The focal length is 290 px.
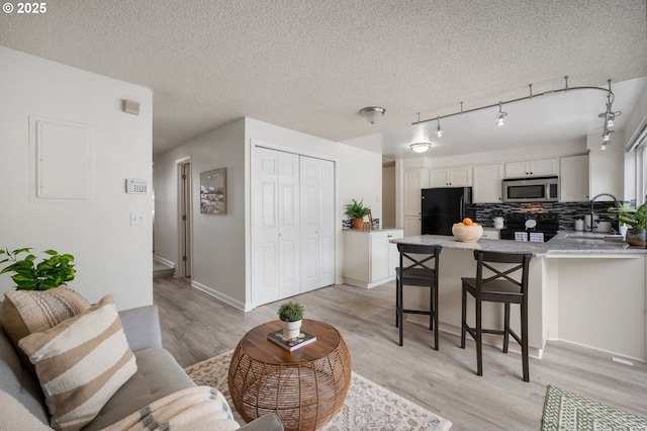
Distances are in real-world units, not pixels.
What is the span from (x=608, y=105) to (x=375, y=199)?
3504mm

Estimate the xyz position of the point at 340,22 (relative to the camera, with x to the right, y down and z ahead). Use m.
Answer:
(0.10, -1.18, 1.75)

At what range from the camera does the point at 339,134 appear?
4262 millimetres

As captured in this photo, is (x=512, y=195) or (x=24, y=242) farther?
(x=512, y=195)

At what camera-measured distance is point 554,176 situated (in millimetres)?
4922

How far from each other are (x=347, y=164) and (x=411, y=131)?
4.14 ft

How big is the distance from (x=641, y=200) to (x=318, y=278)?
455 cm

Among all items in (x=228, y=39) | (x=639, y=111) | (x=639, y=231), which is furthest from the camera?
(x=639, y=111)

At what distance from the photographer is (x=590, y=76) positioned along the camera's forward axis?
235 centimetres

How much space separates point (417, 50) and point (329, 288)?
3.48m

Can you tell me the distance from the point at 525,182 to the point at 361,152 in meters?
3.00

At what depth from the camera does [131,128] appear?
8.53 feet

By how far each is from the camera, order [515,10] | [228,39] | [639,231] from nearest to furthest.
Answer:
[515,10]
[228,39]
[639,231]

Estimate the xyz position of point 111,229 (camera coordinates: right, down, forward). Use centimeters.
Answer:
(-184, 12, 248)

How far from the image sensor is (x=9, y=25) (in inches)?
70.6

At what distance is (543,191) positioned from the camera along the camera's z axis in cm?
498

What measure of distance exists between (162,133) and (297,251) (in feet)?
8.73

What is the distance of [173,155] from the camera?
5320mm

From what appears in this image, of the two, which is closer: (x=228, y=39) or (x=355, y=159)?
(x=228, y=39)

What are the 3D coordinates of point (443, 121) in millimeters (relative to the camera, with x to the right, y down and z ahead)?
(1578, -1232, 3758)

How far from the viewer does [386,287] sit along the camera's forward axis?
4.53m

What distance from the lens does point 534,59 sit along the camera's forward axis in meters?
2.13

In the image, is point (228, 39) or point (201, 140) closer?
point (228, 39)
